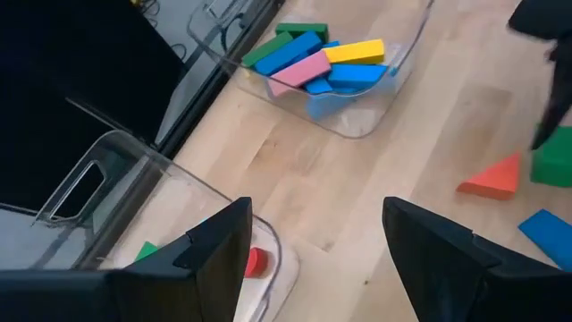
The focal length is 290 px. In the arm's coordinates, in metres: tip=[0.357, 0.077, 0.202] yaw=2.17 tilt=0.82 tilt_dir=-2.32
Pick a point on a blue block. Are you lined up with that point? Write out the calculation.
Blue block: pixel (545, 228)
Where the gripper would land, going straight down: (346, 270)
Gap right in the picture ≈ 0.175 m
Gap up in the picture ≈ 0.028 m
Picture right, in the arm's axes = (cos(yaw), sin(yaw)) = (cos(2.17), sin(2.17)) = (-0.564, 0.826)
Picture up, in the arm's axes = (-sin(yaw), cos(yaw)) = (-0.826, -0.564)
Move = gap right × picture right + gap up × picture up = 0.175 × (-0.564, 0.826) + 0.028 × (-0.826, -0.564) = (-0.122, 0.129) m
Target = tip + move = (0.357, 0.077) + (-0.122, 0.129) = (0.235, 0.206) m
Length of the move = √((-0.122)² + 0.129²) = 0.178 m
Lined up (within 0.02 m)? 0.178 ≥ 0.02, so no
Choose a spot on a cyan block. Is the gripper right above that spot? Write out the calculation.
Cyan block: pixel (354, 76)
Where the gripper would land, going straight down: (346, 270)
Gap right in the picture ≈ 0.030 m
Gap up in the picture ≈ 0.214 m
Picture right, in the arm's axes = (cos(yaw), sin(yaw)) = (cos(2.17), sin(2.17)) = (-0.564, 0.826)
Picture up, in the arm's axes = (-sin(yaw), cos(yaw)) = (-0.826, -0.564)
Move = gap right × picture right + gap up × picture up = 0.030 × (-0.564, 0.826) + 0.214 × (-0.826, -0.564) = (-0.194, -0.096) m
Target = tip + move = (0.357, 0.077) + (-0.194, -0.096) = (0.163, -0.019) m
Length of the move = √((-0.194)² + (-0.096)²) = 0.216 m
Lined up (within 0.02 m)? 0.216 ≥ 0.02, so no
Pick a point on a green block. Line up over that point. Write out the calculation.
Green block: pixel (550, 171)
Where the gripper would land, going straight down: (346, 270)
Gap right in the picture ≈ 0.194 m
Gap up in the picture ≈ 0.078 m
Picture right, in the arm's axes = (cos(yaw), sin(yaw)) = (cos(2.17), sin(2.17)) = (-0.564, 0.826)
Picture up, in the arm's axes = (-sin(yaw), cos(yaw)) = (-0.826, -0.564)
Move = gap right × picture right + gap up × picture up = 0.194 × (-0.564, 0.826) + 0.078 × (-0.826, -0.564) = (-0.174, 0.116) m
Target = tip + move = (0.357, 0.077) + (-0.174, 0.116) = (0.183, 0.193) m
Length of the move = √((-0.174)² + 0.116²) = 0.209 m
Lined up already (within 0.02 m)? 0.209 ≥ 0.02, so no
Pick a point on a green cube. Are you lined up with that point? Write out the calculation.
Green cube: pixel (297, 29)
Where the gripper would land, going straight down: (346, 270)
Gap right in the picture ≈ -0.039 m
Gap up in the picture ≈ 0.316 m
Picture right, in the arm's axes = (cos(yaw), sin(yaw)) = (cos(2.17), sin(2.17)) = (-0.564, 0.826)
Picture up, in the arm's axes = (-sin(yaw), cos(yaw)) = (-0.826, -0.564)
Move = gap right × picture right + gap up × picture up = -0.039 × (-0.564, 0.826) + 0.316 × (-0.826, -0.564) = (-0.239, -0.210) m
Target = tip + move = (0.357, 0.077) + (-0.239, -0.210) = (0.118, -0.133) m
Length of the move = √((-0.239)² + (-0.210)²) = 0.318 m
Lined up (within 0.02 m)? 0.318 ≥ 0.02, so no
